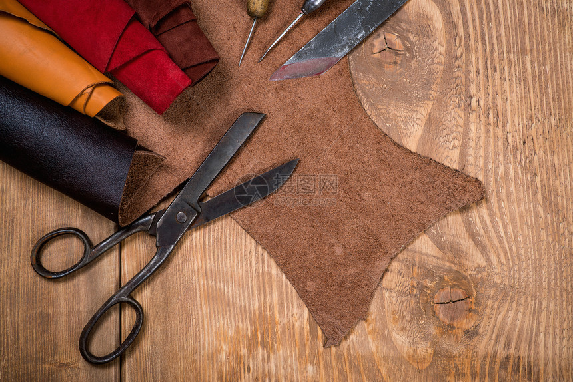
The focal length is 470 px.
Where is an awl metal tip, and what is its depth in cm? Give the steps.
Position in the image: (282, 34)
Edge pixels: (258, 61), (303, 12)
Size in pixels = sqrt((303 - 258)^2 + (61 - 12)^2) = 67 px
True size: about 5.8 cm
Distance = focal length * true size / size in pixels = 470 * 5.8 / 67 = 40.7 cm
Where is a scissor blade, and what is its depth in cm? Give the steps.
Position in the image: (237, 195)
Edge pixels: (149, 233), (297, 163)
Size in pixels = sqrt((297 - 149)^2 + (233 - 163)^2) = 164 px
True size: about 14.1 cm
Distance = focal length * true size / size in pixels = 470 * 14.1 / 164 = 40.4 cm
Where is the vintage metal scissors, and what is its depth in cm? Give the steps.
Position in the image: (172, 225)
Edge pixels: (80, 335), (262, 117)
Size in pixels = sqrt((262 - 80)^2 + (335 - 117)^2) = 284 px
True size: about 24.3 cm
Distance = focal length * true size / size in pixels = 470 * 24.3 / 284 = 40.2 cm
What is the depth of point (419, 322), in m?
0.424
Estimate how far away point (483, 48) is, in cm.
42.6
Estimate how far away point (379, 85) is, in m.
0.425
